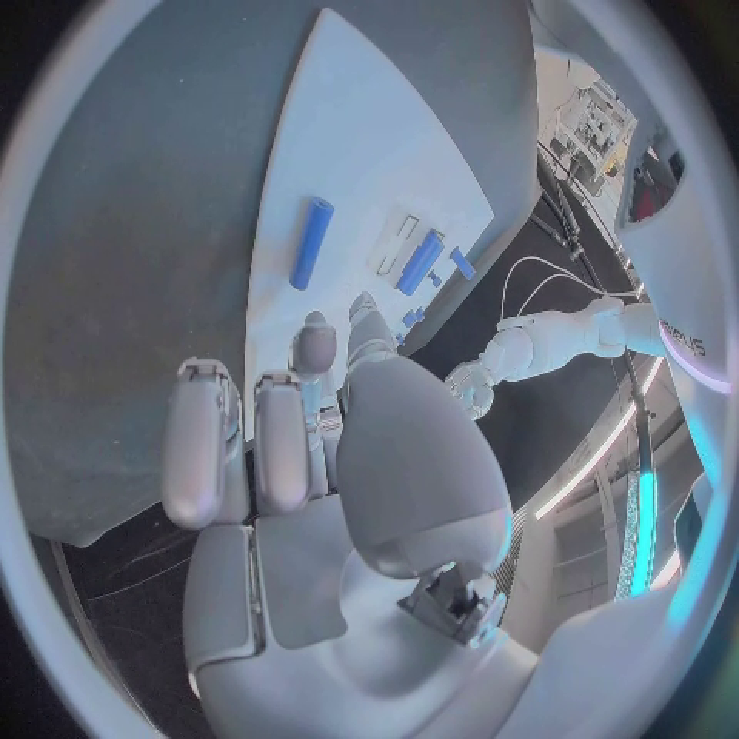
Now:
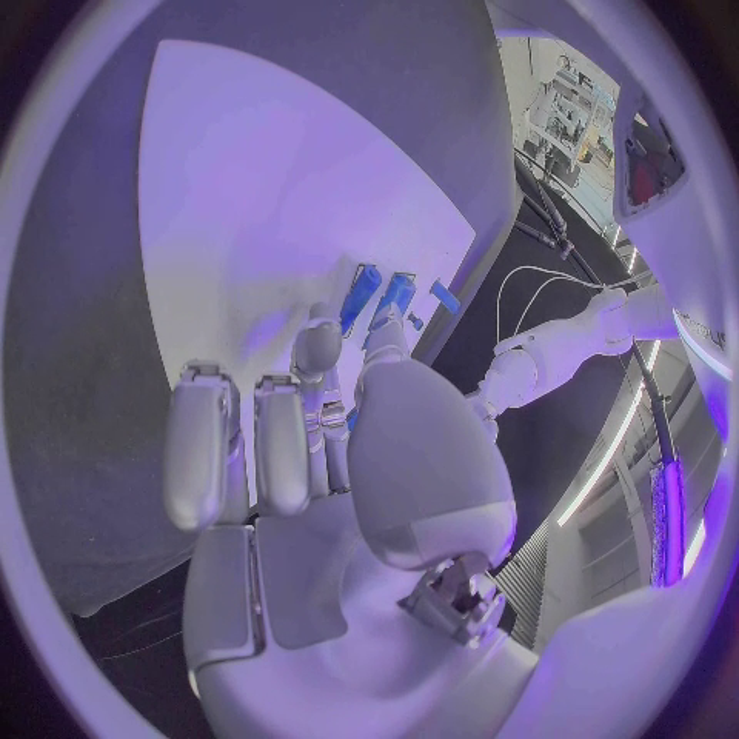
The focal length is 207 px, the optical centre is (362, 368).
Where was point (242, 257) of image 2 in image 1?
[336, 185]
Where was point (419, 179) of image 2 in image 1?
[458, 160]
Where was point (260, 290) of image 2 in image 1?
[340, 214]
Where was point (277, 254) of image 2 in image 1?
[358, 191]
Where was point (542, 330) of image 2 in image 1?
[543, 317]
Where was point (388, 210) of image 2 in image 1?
[433, 179]
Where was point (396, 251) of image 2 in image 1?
[431, 213]
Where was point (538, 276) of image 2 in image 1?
[545, 268]
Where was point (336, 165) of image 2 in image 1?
[408, 138]
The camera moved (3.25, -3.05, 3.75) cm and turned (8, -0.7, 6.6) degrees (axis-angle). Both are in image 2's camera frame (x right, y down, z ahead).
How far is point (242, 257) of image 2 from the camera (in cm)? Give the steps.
In image 1: (336, 185)
Lens distortion: too large to triangulate
Depth ≈ 8.2 cm
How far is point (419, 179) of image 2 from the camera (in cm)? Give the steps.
In image 1: (458, 160)
Lens distortion: too large to triangulate
Depth ≈ 13.2 cm
